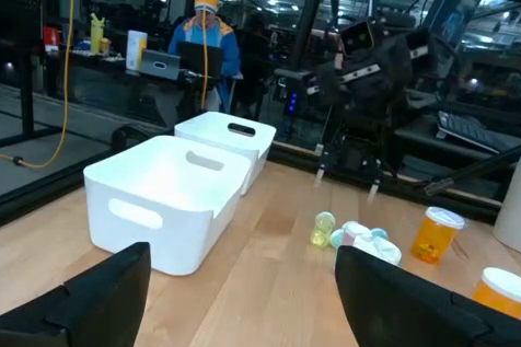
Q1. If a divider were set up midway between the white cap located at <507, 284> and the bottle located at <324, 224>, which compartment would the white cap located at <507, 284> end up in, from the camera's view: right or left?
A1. right

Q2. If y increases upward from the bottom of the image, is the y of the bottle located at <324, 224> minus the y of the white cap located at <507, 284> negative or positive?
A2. positive

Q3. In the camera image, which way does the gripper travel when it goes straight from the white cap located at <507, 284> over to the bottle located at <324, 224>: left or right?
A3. left

